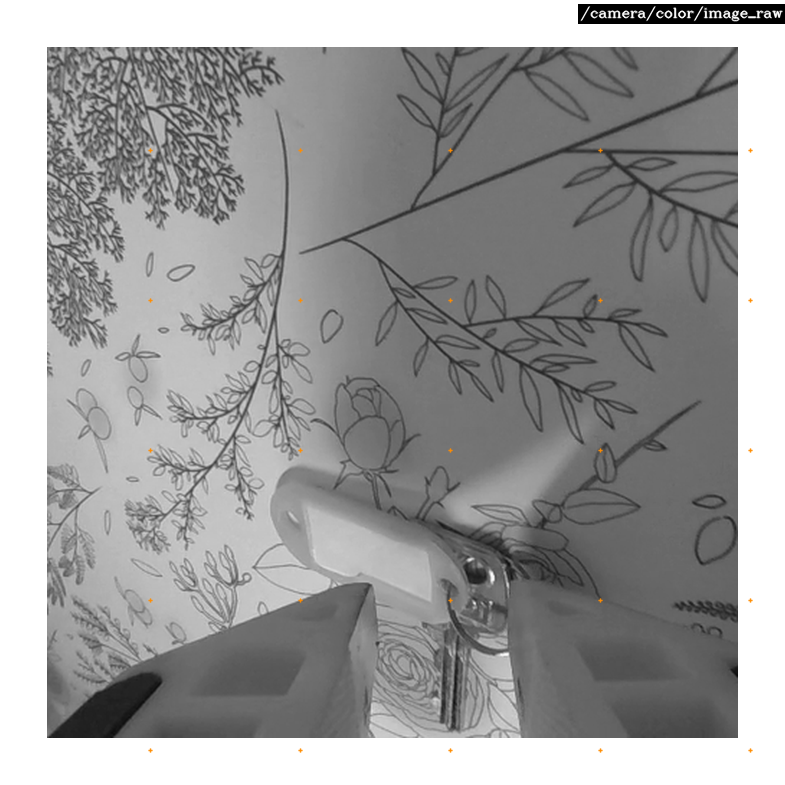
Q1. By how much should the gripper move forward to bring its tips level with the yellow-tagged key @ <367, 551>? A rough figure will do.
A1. 2 centimeters

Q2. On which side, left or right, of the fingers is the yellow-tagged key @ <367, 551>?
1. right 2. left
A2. 2.

